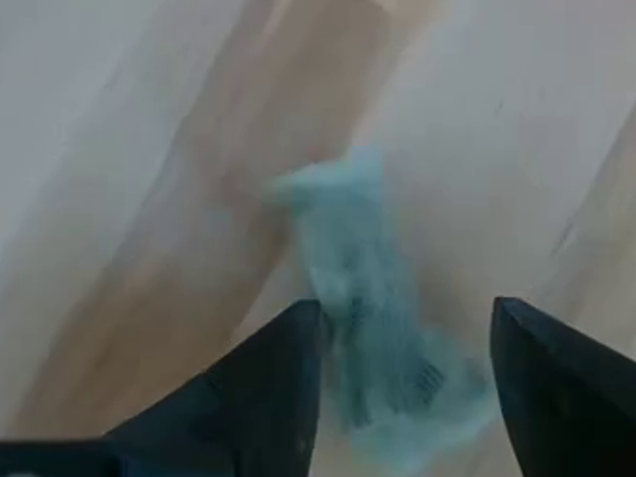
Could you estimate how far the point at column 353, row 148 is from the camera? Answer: 0.113 meters
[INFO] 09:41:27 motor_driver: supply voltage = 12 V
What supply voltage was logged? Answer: 12 V
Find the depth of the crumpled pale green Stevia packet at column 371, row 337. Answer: 0.111 meters
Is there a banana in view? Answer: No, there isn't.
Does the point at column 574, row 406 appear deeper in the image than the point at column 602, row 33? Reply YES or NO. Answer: NO
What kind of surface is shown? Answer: A pale surface with brown, wood-like streaks
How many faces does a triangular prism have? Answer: Five faces
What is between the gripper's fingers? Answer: Part of a pale blue-green packet; it's unclear if it's gripped
